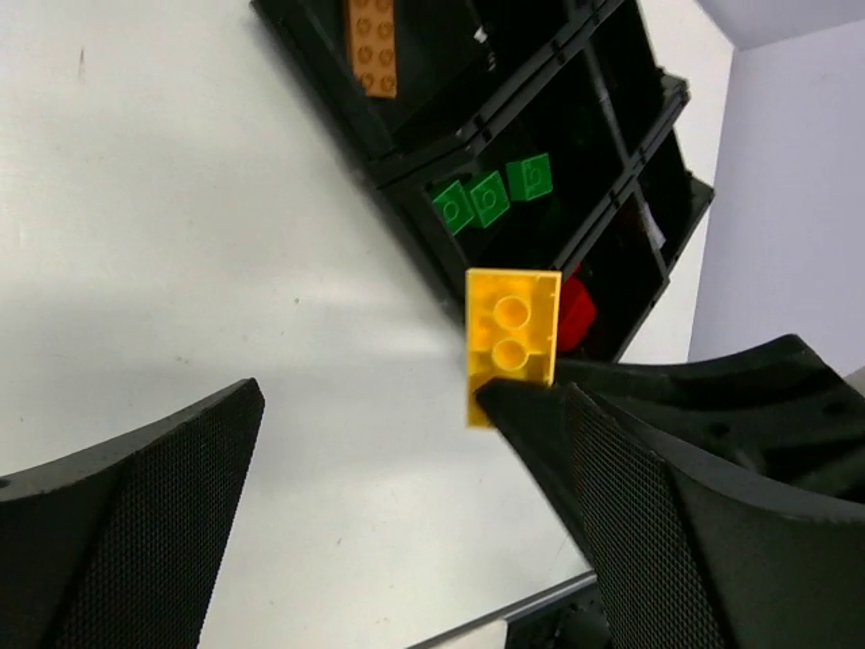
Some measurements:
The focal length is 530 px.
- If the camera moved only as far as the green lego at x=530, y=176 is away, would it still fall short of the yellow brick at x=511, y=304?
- No.
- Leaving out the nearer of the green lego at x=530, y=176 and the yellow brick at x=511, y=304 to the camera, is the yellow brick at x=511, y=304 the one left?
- No.
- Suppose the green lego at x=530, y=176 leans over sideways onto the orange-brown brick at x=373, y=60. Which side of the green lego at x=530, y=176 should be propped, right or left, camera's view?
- Left.
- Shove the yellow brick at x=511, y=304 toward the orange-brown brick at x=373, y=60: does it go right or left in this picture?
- Left.
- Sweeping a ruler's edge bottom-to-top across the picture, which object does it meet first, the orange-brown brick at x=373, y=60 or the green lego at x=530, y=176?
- The green lego.
